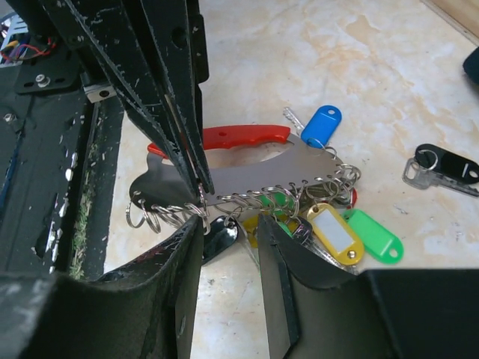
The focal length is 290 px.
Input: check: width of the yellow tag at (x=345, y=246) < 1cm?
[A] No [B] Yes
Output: A
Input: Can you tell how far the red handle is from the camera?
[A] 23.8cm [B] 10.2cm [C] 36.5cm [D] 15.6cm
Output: A
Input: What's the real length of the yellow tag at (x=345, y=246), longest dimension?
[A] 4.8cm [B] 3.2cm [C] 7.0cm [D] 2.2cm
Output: A
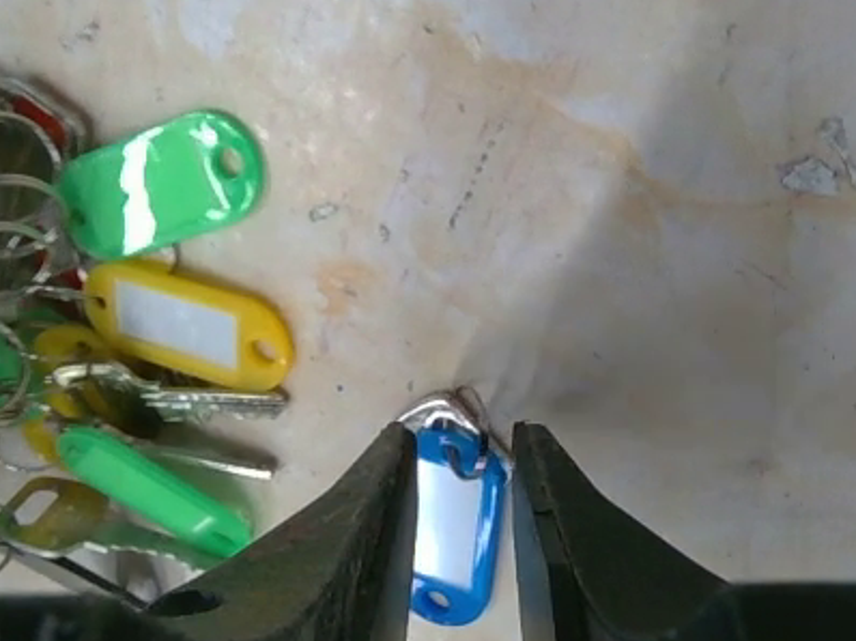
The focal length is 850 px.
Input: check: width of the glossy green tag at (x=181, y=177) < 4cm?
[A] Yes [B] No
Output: A
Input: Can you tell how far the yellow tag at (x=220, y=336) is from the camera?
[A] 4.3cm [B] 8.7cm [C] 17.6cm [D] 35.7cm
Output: C
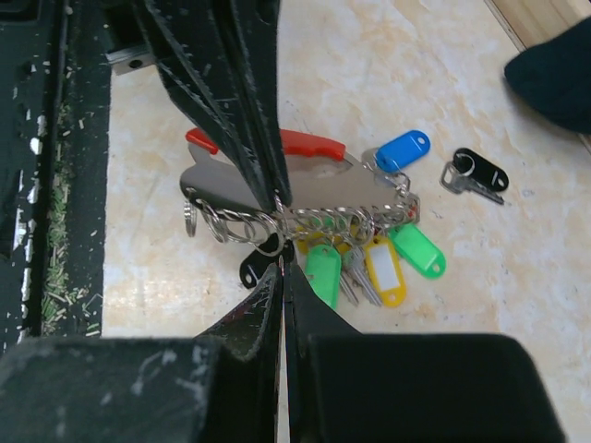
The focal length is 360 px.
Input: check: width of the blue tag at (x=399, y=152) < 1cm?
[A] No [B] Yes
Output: A
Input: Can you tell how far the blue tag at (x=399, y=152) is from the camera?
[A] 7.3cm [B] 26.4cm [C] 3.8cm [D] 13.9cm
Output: B
